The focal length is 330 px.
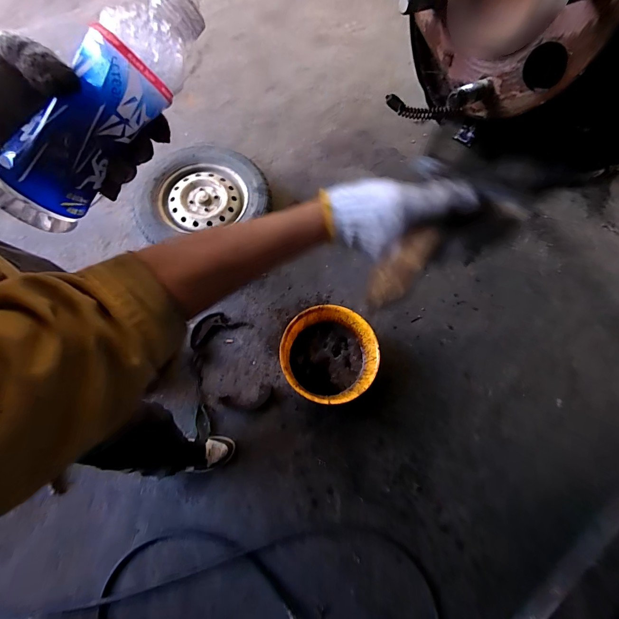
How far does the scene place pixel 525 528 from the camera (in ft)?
3.608

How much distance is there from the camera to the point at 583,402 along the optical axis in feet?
4.273

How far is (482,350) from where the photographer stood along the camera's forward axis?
1.332m

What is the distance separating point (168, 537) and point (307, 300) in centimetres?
92.8

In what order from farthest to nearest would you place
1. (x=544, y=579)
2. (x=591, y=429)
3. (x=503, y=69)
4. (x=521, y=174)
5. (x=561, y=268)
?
(x=561, y=268), (x=591, y=429), (x=544, y=579), (x=521, y=174), (x=503, y=69)

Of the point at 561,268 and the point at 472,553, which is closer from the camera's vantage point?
the point at 472,553

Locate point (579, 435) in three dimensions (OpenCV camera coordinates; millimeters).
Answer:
(1017, 474, 1233)

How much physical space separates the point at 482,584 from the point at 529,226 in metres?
1.444

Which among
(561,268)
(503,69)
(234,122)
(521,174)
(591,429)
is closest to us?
(503,69)

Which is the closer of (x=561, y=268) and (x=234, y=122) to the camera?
(x=561, y=268)

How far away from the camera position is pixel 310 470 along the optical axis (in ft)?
3.808

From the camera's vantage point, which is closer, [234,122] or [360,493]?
[360,493]

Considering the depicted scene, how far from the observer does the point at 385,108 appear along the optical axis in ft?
5.837

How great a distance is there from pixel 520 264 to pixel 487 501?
0.998m

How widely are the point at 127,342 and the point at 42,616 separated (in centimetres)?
119.1

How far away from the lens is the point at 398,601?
0.958 m

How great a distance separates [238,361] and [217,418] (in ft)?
0.716

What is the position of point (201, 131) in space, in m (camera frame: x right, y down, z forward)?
(-0.561, -0.919, 1.695)

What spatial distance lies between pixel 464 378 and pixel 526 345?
31.3cm

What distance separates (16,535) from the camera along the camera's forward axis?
96.2 cm

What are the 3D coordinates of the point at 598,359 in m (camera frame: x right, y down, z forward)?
(1.206, 0.209, 1.369)

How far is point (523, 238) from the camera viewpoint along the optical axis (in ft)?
5.012

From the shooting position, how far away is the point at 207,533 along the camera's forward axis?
101.4 centimetres
